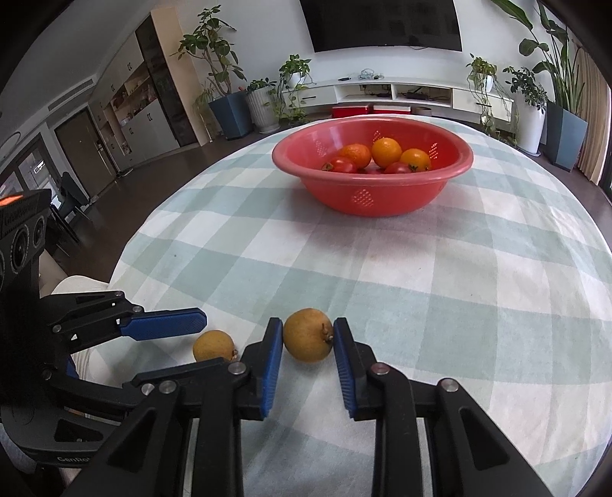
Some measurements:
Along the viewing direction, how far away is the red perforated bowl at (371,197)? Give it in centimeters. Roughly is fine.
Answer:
17
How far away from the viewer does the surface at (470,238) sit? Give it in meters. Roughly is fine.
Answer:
0.16
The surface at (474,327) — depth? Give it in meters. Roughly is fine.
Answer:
0.12
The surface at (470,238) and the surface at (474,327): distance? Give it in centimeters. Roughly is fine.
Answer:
8
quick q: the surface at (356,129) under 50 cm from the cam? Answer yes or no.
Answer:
Yes
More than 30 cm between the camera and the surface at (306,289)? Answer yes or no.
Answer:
No
